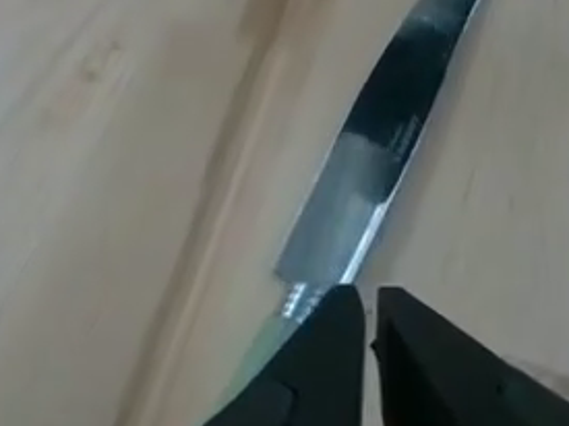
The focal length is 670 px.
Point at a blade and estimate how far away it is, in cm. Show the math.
Location: (346, 207)
Opposite edges: (357, 100), (420, 131)
Apparent size = √((420 − 357)² + (131 − 100)²) = 70 px
True size ≈ 1.8 cm
Distance from the camera = focal length × true size / apparent size = 670 × 1.8 / 70 = 17.2 cm
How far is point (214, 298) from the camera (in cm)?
14.8
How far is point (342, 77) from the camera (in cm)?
17.4
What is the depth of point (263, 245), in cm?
15.4
